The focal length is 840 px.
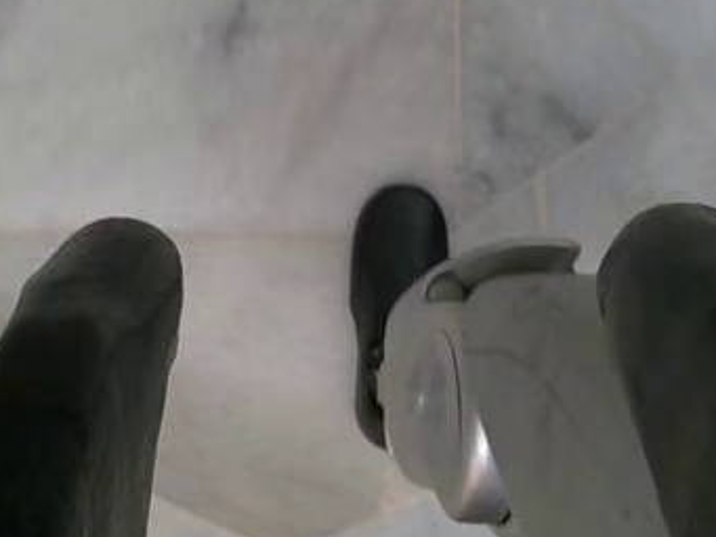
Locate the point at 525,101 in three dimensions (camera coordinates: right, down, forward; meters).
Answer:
(0.119, -0.118, 0.601)

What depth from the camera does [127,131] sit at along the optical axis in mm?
605

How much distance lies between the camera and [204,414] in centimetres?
63.1

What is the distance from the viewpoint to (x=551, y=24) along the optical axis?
59.2cm

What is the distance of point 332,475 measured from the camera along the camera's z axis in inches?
25.21

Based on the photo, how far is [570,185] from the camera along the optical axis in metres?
0.611

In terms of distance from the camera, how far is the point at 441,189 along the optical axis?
24.12 inches

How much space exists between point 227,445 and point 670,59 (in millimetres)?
425

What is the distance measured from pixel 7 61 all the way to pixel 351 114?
251mm

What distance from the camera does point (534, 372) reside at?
0.182 m

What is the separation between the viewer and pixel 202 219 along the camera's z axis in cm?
60.9

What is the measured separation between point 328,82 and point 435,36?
0.269 feet

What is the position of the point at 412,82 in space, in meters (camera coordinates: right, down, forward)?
(0.039, -0.132, 0.598)

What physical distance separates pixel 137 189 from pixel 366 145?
170 mm

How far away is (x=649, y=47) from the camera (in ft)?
1.957

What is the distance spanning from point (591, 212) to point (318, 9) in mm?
243

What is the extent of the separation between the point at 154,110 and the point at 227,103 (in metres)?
0.053

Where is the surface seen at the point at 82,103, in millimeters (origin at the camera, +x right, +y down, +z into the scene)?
(-199, -119, 602)
